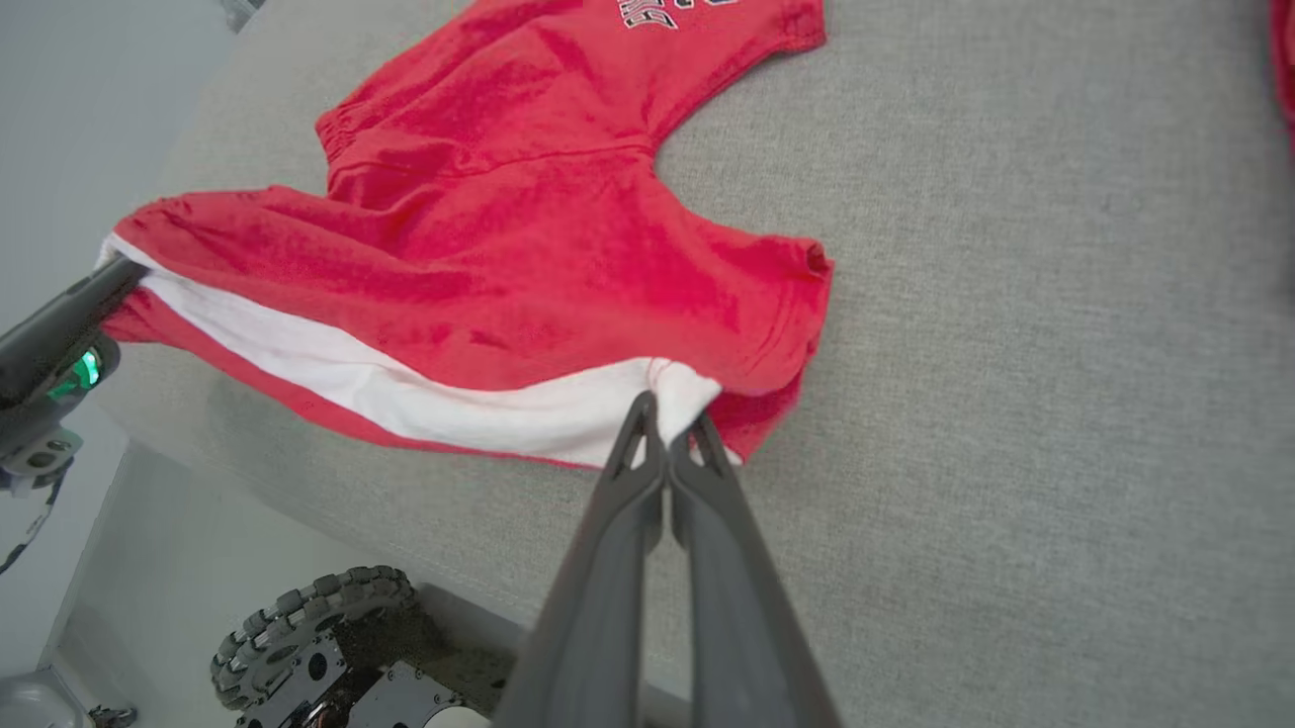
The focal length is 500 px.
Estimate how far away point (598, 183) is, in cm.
23.6
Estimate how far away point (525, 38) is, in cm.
26.5
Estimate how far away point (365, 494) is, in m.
0.253
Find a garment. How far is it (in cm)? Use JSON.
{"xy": [451, 304], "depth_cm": 22.5}
